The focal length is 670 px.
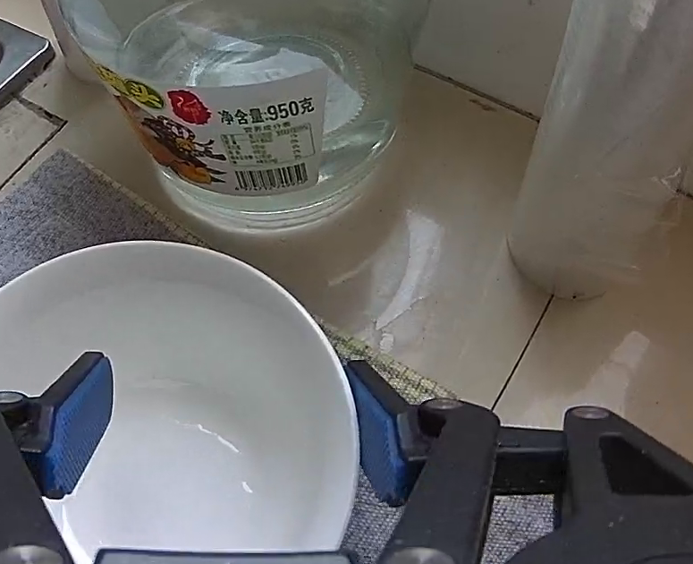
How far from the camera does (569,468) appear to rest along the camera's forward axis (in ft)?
0.260

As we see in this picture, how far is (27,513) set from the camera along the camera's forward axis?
64 millimetres

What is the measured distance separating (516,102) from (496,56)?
0.072ft

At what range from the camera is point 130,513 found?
6.51 inches

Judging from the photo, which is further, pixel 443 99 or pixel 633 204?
pixel 443 99

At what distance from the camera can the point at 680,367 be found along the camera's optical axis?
206mm

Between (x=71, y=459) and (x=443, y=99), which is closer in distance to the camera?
(x=71, y=459)

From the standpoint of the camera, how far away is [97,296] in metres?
0.160

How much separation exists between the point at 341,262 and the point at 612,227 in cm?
9.1

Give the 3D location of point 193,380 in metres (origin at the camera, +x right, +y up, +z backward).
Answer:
(-0.040, -0.026, -0.171)

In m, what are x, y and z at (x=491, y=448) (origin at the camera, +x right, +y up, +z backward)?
(0.021, -0.023, -0.089)

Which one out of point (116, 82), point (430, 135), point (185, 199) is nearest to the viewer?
point (116, 82)

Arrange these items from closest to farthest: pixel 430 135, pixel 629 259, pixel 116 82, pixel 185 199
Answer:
pixel 116 82, pixel 629 259, pixel 185 199, pixel 430 135

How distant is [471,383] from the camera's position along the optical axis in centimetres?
20.4

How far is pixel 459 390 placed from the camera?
20.3 centimetres

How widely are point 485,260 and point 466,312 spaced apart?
0.021 m

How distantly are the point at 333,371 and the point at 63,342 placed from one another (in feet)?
0.241

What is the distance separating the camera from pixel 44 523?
6.2 cm

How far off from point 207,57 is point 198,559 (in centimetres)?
13.1

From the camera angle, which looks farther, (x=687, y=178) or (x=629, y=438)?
(x=687, y=178)

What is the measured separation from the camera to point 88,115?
26.1 cm

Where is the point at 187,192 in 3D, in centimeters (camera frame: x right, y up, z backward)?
(-5.5, 3.1, -22.4)

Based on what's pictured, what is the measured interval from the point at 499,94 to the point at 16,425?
22.5 cm
